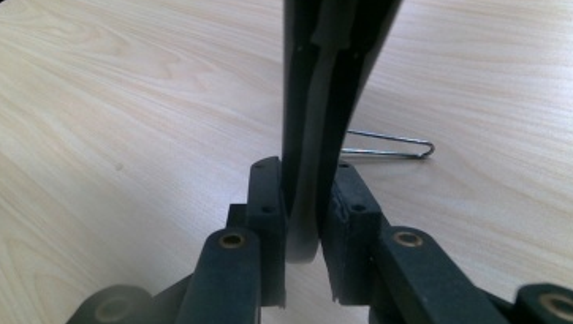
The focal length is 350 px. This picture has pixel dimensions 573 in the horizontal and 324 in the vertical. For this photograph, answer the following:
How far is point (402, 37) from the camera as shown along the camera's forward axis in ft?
0.89

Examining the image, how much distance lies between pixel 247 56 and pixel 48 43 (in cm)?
24.1

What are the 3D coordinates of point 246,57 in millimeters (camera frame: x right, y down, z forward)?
(-34, -87, 287)

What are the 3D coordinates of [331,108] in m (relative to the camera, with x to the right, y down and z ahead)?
(0.008, -0.010, 0.063)

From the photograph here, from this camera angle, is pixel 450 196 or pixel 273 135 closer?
pixel 450 196

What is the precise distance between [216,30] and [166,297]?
0.982ft

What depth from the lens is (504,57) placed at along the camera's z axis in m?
0.24

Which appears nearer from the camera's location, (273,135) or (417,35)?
(273,135)

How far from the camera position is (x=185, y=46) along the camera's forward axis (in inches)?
12.31

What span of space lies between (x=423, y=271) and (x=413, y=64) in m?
0.22

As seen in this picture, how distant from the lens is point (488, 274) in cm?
16.1

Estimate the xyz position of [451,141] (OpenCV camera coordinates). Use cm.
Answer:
(9.8, -1.2, 20.8)

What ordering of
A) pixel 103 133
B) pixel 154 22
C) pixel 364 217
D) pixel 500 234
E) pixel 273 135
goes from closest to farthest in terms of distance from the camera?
1. pixel 364 217
2. pixel 500 234
3. pixel 273 135
4. pixel 103 133
5. pixel 154 22

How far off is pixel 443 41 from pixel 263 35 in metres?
0.14

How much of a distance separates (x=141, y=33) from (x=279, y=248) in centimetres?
33.4

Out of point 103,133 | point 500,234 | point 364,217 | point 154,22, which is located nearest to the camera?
point 364,217

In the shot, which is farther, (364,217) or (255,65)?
(255,65)

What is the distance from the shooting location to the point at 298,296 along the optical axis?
6.55 inches

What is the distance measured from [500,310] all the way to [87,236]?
21.5cm

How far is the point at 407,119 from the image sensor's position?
223 mm

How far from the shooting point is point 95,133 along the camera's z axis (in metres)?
0.26

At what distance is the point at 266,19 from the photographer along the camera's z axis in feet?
1.04

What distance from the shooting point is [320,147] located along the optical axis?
7.1cm
